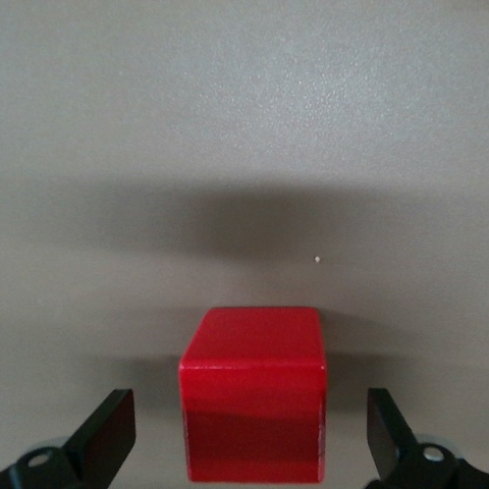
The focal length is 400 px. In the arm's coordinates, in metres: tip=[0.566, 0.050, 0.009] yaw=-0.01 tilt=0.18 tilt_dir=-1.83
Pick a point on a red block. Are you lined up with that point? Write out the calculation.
Red block: pixel (254, 377)
Going straight down, the gripper lands at: (251, 398)
Gap right in the image: about 0.005 m
Gap up in the image: about 0.028 m
Image right, in the arm's axes = (cos(yaw), sin(yaw)) = (cos(-0.01), sin(-0.01)) = (1.000, -0.010)
Image up, in the arm's axes = (-sin(yaw), cos(yaw)) = (0.010, 1.000)
Move = gap right * image right + gap up * image up = 0.005 * (1.000, -0.010) + 0.028 * (0.010, 1.000) = (0.005, 0.028) m
New position = tip + move = (0.566, 0.050) + (0.005, 0.028) = (0.571, 0.078) m
Distance to move = sqrt(0.005^2 + 0.028^2) = 0.028 m
Lined up (within 0.02 m)? 0.028 >= 0.02, so no
